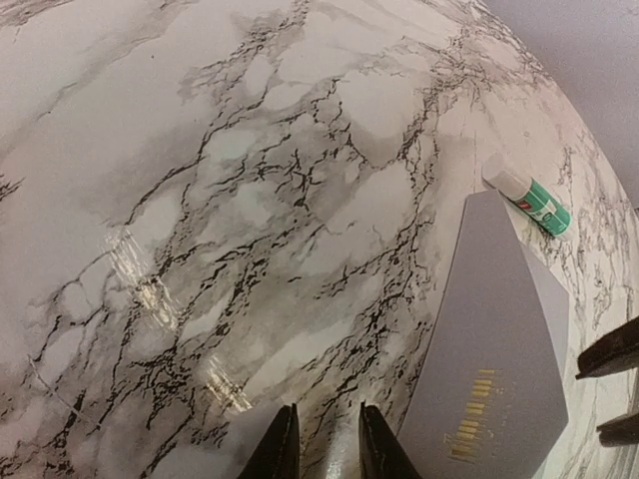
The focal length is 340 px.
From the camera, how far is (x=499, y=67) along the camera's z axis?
0.887 feet

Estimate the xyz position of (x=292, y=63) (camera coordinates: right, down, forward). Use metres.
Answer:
(-0.017, -0.090, 0.149)

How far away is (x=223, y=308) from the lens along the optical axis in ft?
0.330

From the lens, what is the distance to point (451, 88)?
20.6 centimetres

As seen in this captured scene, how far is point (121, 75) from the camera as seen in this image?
0.360 feet

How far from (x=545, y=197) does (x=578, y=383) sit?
0.126 m

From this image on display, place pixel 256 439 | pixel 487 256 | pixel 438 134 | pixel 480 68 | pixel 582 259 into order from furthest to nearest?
pixel 480 68
pixel 582 259
pixel 438 134
pixel 487 256
pixel 256 439

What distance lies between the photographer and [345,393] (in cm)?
10.7

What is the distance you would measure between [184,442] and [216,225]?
0.230ft

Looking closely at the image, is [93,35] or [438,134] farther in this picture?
[438,134]

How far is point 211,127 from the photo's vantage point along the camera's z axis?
120 millimetres

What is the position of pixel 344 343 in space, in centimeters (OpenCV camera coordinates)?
(0.7, 3.4, 11.3)

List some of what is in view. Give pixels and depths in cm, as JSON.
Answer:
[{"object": "envelope", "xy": [499, 340], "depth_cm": 11.1}, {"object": "bench", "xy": [201, 200], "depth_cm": 10.9}, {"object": "small green-white tube", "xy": [529, 196], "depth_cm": 17.4}]

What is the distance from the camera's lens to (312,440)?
0.318ft

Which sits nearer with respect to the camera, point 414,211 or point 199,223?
point 199,223

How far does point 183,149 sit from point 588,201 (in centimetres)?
34.7

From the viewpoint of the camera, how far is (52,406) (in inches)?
2.68

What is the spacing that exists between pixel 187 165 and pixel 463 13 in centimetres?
35.9
